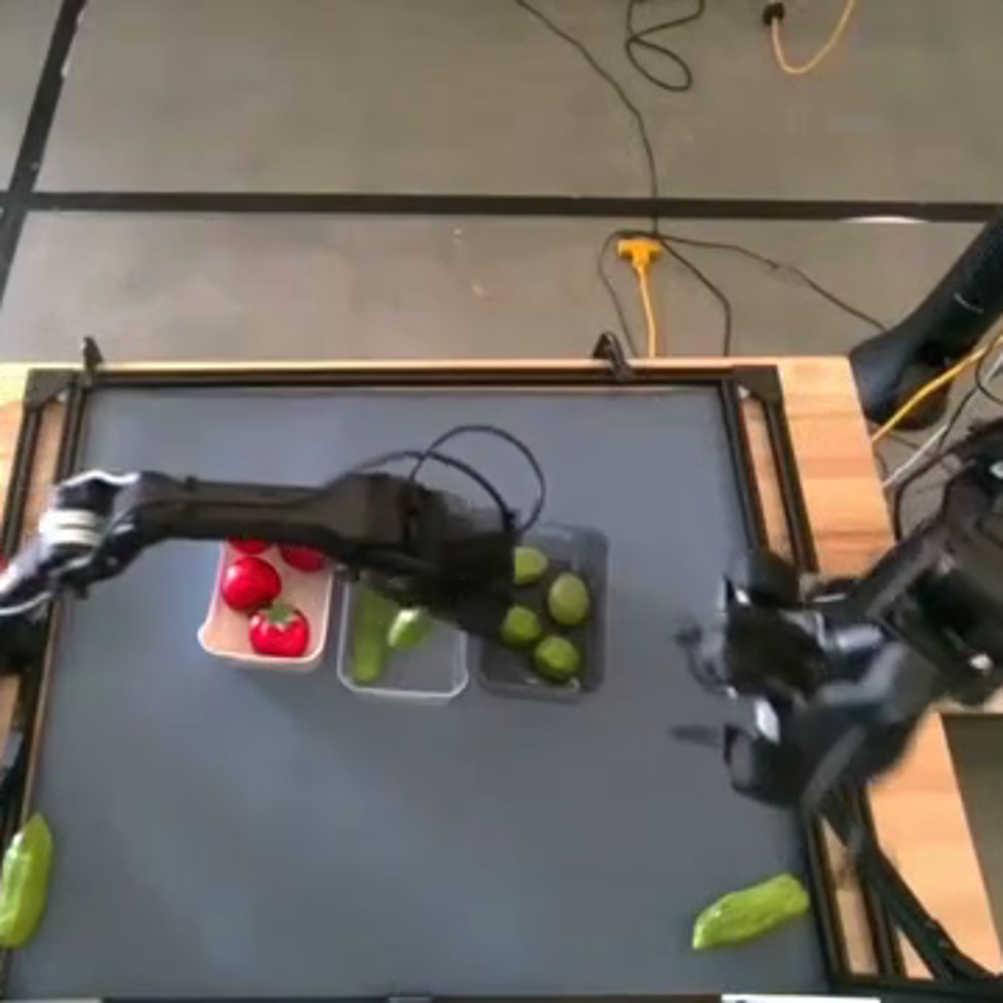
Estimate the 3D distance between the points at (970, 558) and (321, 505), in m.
0.440
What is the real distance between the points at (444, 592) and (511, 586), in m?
0.067
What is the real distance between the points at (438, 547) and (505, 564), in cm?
6.0
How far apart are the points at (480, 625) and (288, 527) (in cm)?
24.5
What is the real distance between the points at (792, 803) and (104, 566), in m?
0.539
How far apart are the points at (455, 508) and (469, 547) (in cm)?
11.9
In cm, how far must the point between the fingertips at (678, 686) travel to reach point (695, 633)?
4.5
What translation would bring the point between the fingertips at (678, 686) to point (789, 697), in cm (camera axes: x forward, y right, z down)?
-9.5, 4.7, -1.2
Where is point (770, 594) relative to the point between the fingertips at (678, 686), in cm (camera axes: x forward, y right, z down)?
-4.9, 5.3, -7.9
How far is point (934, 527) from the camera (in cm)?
77.6
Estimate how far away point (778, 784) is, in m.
0.590
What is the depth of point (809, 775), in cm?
61.2
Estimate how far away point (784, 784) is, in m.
0.592
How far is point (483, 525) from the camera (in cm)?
75.3
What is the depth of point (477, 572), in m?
0.775
